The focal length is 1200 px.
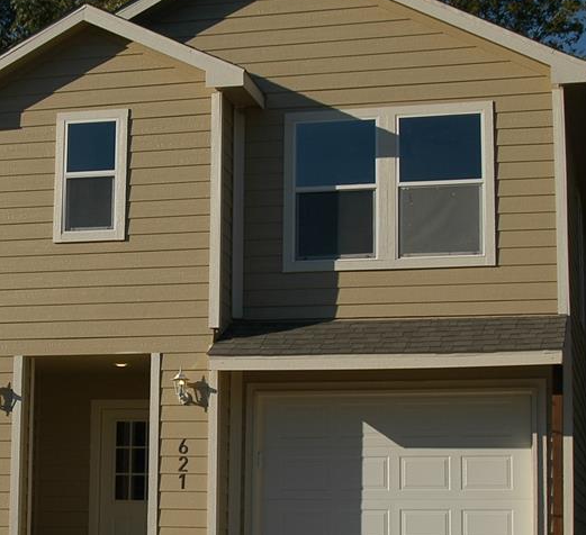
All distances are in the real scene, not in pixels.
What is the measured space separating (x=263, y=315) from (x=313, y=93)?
248 cm

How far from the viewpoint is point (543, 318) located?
12001mm

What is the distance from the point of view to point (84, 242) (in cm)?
1272

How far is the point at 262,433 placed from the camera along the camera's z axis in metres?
12.5

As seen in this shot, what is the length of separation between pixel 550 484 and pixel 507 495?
434 millimetres

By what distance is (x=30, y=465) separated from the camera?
12.7 metres

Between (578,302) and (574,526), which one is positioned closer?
(574,526)

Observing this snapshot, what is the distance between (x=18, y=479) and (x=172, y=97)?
170 inches

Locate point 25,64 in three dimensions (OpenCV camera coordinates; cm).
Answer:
(-291, -220, 1320)

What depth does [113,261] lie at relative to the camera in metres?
12.6

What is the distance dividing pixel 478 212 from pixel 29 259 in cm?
475

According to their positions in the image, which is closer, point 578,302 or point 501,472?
point 501,472

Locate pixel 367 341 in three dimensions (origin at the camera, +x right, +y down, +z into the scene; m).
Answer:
(0.74, 0.73, 11.91)

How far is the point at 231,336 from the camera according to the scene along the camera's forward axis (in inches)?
485

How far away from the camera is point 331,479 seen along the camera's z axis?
1229 cm

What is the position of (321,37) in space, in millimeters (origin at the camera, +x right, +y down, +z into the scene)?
(307, -2511, 13292)

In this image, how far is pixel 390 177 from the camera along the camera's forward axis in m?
12.8

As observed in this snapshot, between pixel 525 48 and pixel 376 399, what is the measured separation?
154 inches

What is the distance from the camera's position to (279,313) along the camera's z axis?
12780mm

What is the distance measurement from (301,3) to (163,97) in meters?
1.94
